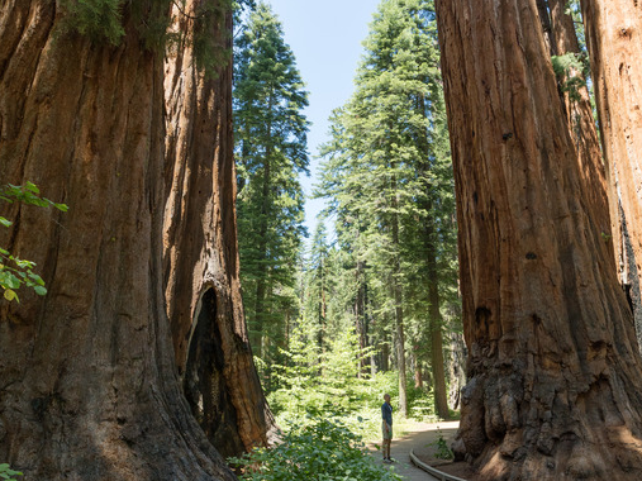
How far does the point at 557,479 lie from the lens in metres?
5.53

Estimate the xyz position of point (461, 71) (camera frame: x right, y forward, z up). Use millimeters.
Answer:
(2658, 8902, 3181)

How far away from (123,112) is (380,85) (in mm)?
19001

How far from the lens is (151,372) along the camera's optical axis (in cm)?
378

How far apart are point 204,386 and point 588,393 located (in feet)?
18.1

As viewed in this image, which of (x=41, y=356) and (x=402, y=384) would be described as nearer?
(x=41, y=356)

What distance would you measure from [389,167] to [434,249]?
164 inches

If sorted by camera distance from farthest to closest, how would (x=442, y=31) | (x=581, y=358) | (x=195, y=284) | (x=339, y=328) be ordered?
(x=339, y=328) → (x=442, y=31) → (x=195, y=284) → (x=581, y=358)

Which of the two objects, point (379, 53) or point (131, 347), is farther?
point (379, 53)

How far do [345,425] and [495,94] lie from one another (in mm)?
5995

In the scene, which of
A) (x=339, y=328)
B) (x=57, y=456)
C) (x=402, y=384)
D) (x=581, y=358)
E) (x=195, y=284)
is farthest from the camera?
(x=339, y=328)

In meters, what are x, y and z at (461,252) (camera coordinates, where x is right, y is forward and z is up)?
(2.73, 9.06, -0.24)

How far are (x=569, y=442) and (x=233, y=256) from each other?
233 inches

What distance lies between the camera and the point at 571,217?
7202 millimetres

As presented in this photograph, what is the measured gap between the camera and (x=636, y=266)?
23.8ft

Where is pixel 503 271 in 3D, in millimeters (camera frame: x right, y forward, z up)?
(2914, 7413, -496)

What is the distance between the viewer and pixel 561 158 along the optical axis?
7598 millimetres

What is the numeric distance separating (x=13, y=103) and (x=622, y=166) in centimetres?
825

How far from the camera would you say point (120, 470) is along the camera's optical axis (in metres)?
3.17

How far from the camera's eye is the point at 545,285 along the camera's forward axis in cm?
692

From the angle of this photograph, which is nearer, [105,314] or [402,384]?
[105,314]

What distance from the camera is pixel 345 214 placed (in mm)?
25341

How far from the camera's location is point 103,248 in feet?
12.8
